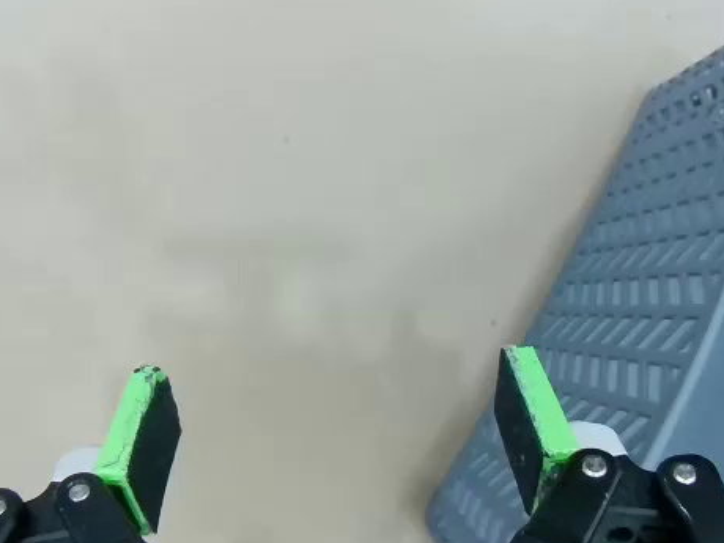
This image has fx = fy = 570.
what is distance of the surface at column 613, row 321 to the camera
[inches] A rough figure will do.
It's roughly 8in from the lens.
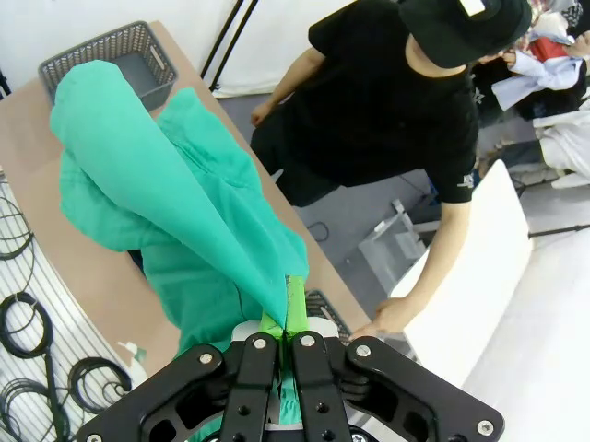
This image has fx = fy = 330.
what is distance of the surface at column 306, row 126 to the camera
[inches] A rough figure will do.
It's roughly 33in from the lens.
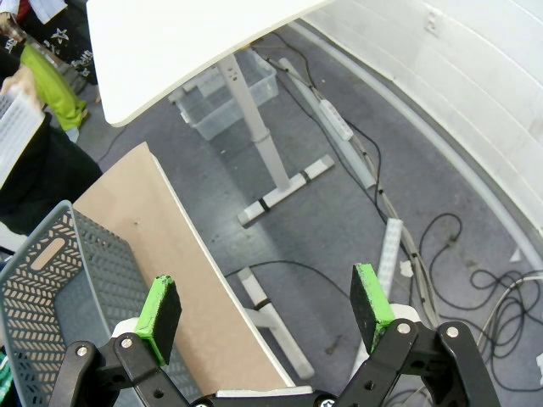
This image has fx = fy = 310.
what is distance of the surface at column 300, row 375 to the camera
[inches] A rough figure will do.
It's roughly 43in from the lens.
